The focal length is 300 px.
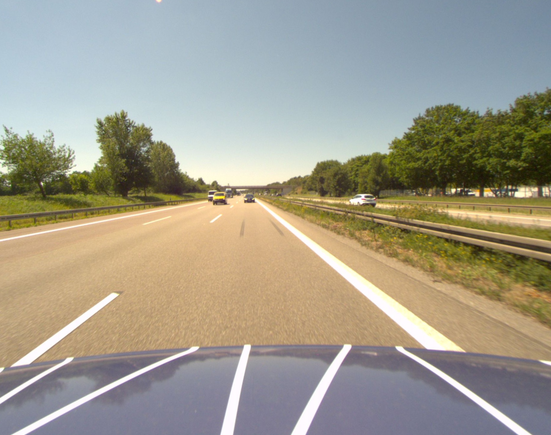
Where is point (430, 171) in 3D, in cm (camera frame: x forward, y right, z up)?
(6605, 3239, 999)

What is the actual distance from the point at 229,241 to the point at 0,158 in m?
29.5

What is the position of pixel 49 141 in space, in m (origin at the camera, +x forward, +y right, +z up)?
(26.28, -22.03, 7.36)

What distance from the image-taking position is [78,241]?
10.9m

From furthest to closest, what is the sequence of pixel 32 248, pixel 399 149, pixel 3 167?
pixel 399 149 > pixel 3 167 > pixel 32 248

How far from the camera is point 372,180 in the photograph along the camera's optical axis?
210ft

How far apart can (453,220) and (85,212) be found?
24.3 metres

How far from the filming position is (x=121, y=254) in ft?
27.5

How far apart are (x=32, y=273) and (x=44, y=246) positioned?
14.7ft

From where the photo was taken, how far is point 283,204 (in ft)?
106

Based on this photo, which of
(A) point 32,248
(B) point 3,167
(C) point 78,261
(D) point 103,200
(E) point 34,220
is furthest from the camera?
(D) point 103,200

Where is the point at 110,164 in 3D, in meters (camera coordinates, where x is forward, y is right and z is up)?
(41.87, -25.04, 7.94)

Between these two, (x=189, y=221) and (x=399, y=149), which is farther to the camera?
(x=399, y=149)

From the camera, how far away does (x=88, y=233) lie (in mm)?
13431

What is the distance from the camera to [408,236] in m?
9.99

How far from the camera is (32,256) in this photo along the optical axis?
26.9ft

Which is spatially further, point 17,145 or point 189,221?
point 17,145

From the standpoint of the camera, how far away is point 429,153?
180 feet

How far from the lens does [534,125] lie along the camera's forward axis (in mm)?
41497

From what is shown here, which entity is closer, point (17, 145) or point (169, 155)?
point (17, 145)

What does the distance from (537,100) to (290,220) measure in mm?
45100

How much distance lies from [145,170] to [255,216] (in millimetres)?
35010

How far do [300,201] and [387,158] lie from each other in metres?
59.6
